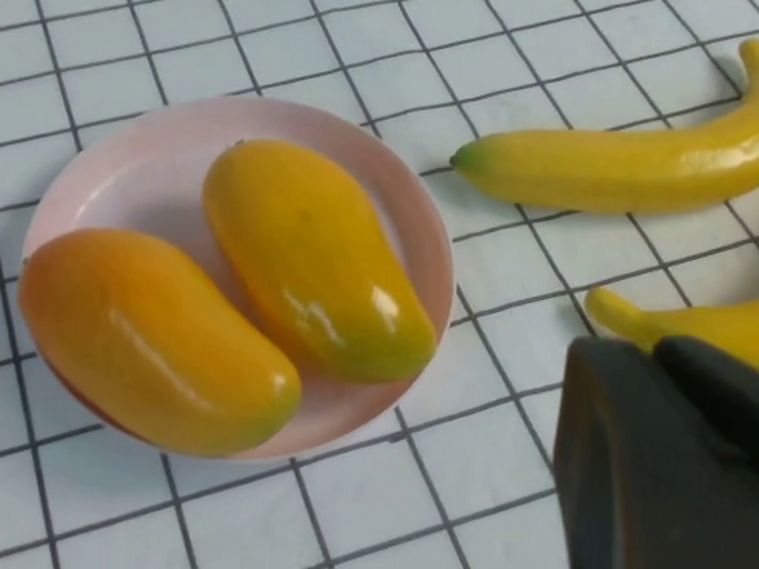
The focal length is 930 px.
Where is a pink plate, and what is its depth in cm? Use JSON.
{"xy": [137, 180], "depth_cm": 45.0}
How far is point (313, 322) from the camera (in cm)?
35.4
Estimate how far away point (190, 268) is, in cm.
35.9
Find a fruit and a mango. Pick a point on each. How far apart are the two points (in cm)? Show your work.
Fruit: at (130, 322), depth ≈ 34.1 cm
Mango: at (294, 223), depth ≈ 36.4 cm
Gap in the image plane ≈ 7.1 cm
Depth gap = 36.4 - 34.1 = 2.3 cm
Distance = √(gap in the image plane² + depth gap²) = √(7.1² + 2.3²) = 7.5 cm
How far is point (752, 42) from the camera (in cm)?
47.7
